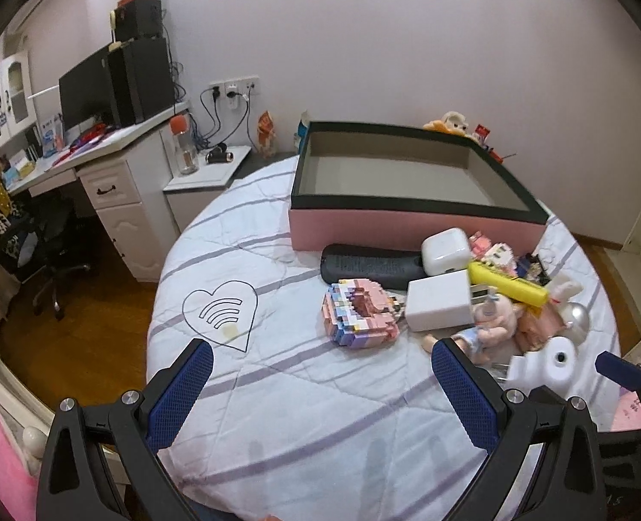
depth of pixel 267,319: 19.2 centimeters
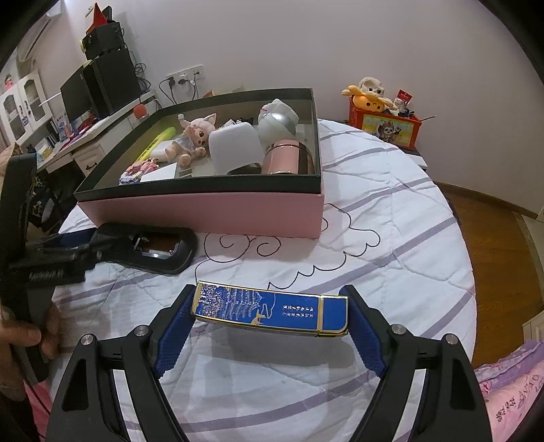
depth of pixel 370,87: 63.6 centimeters
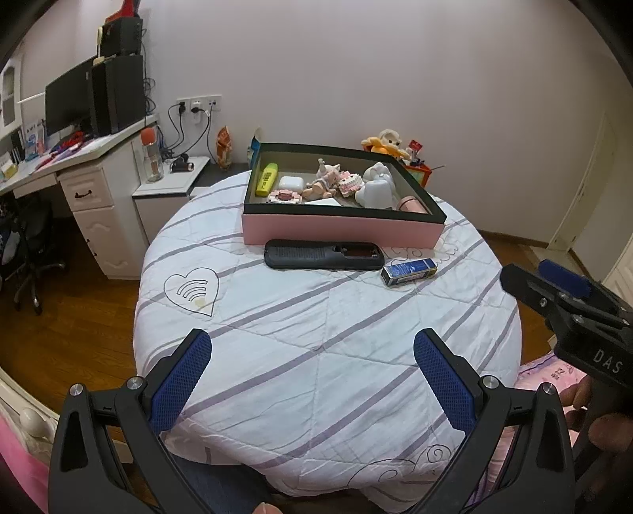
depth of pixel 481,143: 118.0 centimeters
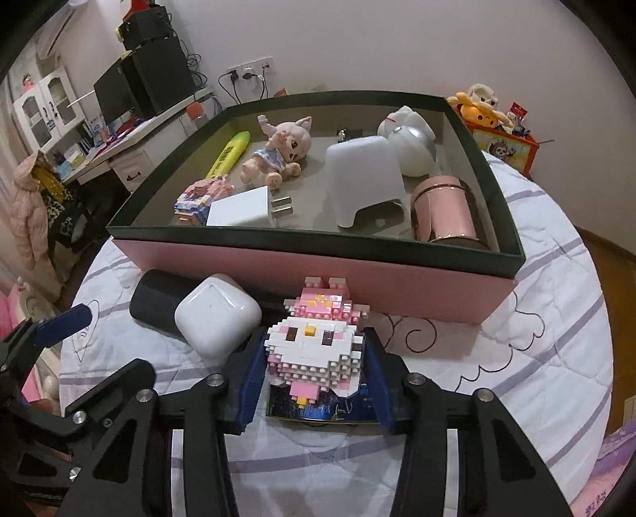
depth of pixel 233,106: 26.4 centimeters
